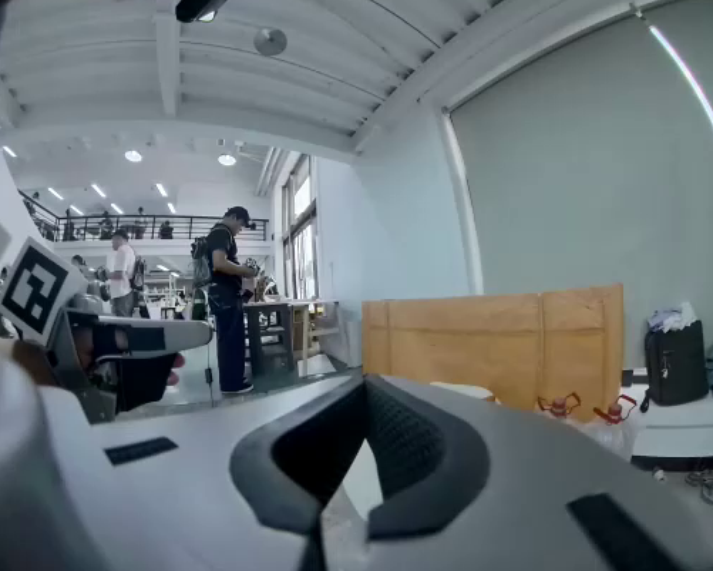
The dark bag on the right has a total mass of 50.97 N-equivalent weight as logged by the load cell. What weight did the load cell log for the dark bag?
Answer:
The load cell logged 50.97 N for the dark bag.
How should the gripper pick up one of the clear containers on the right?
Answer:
Grip it by the red handle and lift slowly, keeping it upright in case there's liquid inside.
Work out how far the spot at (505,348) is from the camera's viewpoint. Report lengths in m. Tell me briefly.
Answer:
The spot at (505,348) is at a depth of 1.07 m.
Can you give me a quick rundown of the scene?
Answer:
It's a bright indoor space with white walls and ceiling, and a railed upper level at the back. A few people are standing on the left, one of them at a table by a window. On the right there's a tan panel-like object, clear containers with red handles and a dark bag on a white surface.
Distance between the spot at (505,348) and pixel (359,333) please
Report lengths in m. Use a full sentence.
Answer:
The distance separating the spot at (505,348) and pixel (359,333) is roughly 1.47 m.
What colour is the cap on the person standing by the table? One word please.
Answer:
Black
